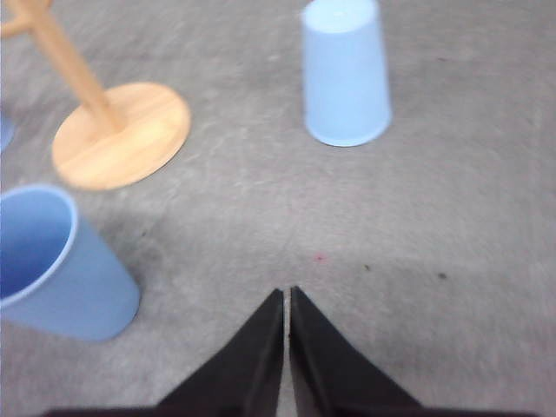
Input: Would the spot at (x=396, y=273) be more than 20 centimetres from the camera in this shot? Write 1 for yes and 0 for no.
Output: 1
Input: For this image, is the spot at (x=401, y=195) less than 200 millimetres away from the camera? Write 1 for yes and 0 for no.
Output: 0
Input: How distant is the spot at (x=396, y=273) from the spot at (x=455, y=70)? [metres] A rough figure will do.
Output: They're about 0.24 metres apart.
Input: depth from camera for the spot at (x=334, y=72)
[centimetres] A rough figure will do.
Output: It's about 32 centimetres away.
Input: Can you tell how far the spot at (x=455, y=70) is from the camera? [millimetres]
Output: Maybe 402 millimetres.
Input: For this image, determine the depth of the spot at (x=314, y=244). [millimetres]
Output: The spot at (x=314, y=244) sits about 317 millimetres away.
